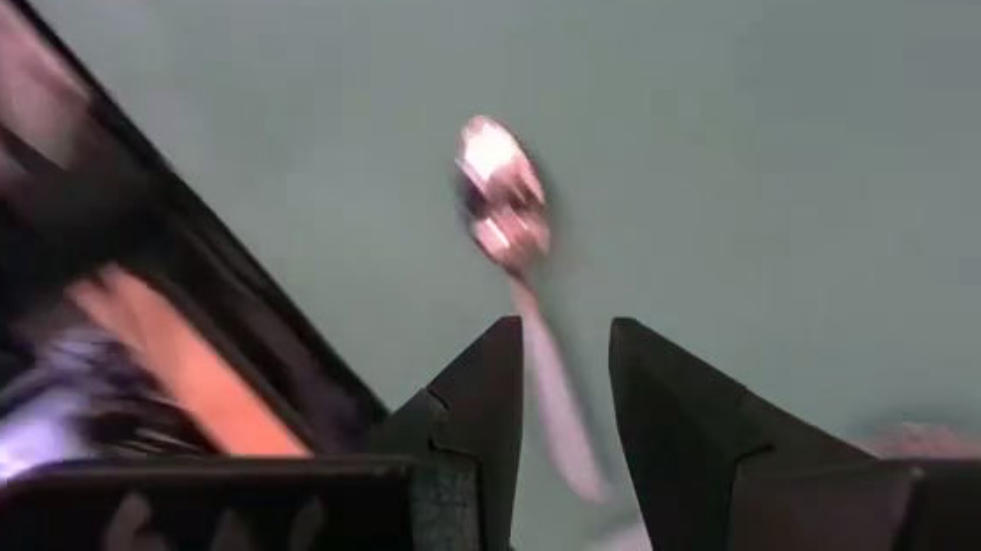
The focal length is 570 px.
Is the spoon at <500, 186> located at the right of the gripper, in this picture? no
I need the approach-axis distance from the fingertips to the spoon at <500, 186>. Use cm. 9 centimetres
